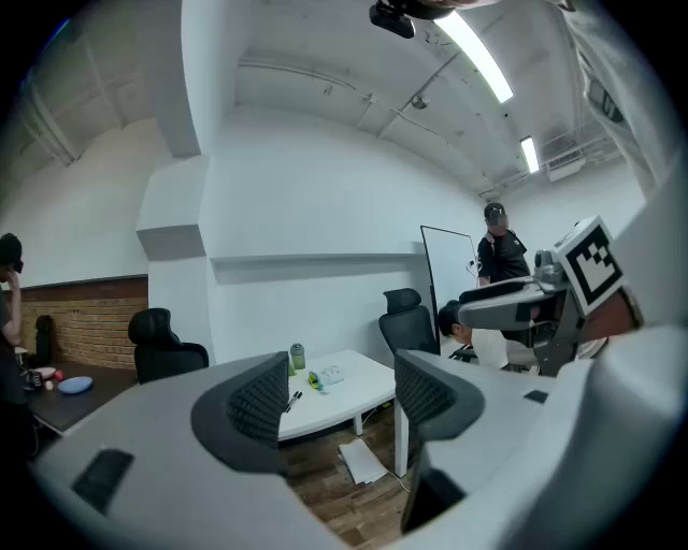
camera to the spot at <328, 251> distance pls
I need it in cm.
around 115.4 cm
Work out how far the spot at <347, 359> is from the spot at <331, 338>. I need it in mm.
around 265 mm
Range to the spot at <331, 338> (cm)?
around 120.7 cm
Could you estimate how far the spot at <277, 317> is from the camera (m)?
around 1.076 m
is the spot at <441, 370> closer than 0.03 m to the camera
no
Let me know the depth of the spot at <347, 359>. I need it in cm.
around 97.4 cm
